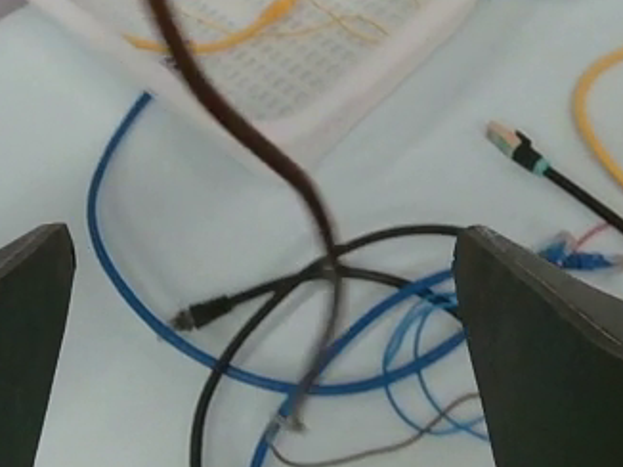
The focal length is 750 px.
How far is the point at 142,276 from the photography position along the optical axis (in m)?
0.435

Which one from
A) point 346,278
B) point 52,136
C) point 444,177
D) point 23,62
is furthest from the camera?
point 23,62

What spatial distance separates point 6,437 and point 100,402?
0.299 meters

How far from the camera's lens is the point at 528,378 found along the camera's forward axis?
11.4 centimetres

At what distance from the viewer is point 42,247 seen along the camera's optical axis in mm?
130

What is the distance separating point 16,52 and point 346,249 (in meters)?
0.303

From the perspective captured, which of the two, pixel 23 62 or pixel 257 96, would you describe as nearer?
pixel 257 96

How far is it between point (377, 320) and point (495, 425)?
0.937 feet

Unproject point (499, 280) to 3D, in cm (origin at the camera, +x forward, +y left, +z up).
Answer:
(12.6, -3.1, -0.7)

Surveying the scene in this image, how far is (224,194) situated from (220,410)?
0.438 ft

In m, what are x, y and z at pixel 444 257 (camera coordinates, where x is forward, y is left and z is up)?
(0.431, -0.074, -0.013)

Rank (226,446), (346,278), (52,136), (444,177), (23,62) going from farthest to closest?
(23,62), (52,136), (444,177), (346,278), (226,446)

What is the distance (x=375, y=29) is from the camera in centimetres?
51.4

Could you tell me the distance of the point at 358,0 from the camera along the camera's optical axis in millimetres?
529

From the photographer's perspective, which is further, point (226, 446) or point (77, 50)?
point (77, 50)

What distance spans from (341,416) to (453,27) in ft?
0.871

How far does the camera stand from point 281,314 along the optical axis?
1.375ft

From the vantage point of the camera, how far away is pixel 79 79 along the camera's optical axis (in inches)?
20.32

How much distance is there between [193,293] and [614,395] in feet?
1.171

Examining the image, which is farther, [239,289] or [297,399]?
[239,289]

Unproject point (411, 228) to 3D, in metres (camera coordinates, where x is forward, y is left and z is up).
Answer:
(0.426, -0.056, 0.003)

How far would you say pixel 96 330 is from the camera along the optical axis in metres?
0.420

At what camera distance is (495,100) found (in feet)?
1.598
